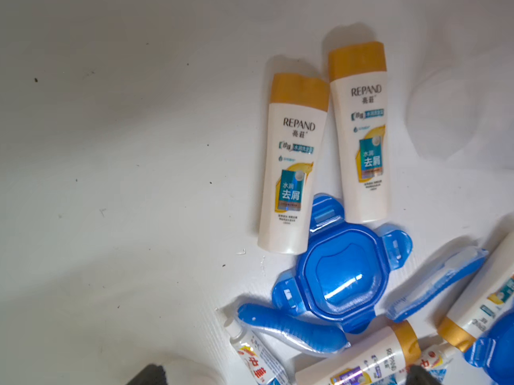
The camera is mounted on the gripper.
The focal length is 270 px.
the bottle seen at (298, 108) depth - 7.2 inches
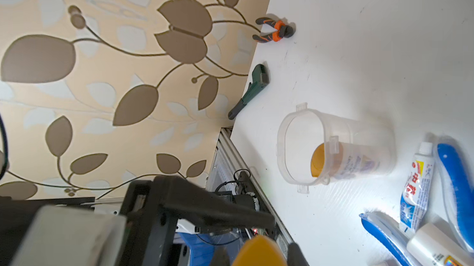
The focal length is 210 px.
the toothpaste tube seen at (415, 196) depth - 9.8 inches
